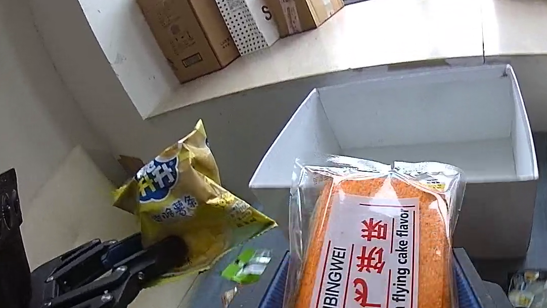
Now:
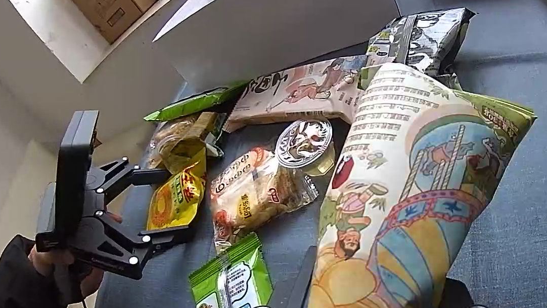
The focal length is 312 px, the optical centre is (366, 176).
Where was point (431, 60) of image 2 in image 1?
out of view
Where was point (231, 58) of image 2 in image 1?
hidden
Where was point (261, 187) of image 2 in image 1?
out of view
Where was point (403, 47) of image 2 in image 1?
out of view
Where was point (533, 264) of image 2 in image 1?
out of view
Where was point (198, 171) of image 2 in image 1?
out of view
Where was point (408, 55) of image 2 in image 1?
out of view
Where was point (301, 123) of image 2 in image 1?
out of view
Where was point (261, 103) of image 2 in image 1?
out of view
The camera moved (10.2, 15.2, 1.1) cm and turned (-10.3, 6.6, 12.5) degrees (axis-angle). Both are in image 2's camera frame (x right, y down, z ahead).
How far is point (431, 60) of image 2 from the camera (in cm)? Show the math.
Match in image 1: out of view, so can't triangulate
Estimated depth ≈ 21.1 cm
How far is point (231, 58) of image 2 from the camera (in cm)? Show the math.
Match in image 1: hidden, so can't triangulate
Estimated depth ≈ 32.7 cm
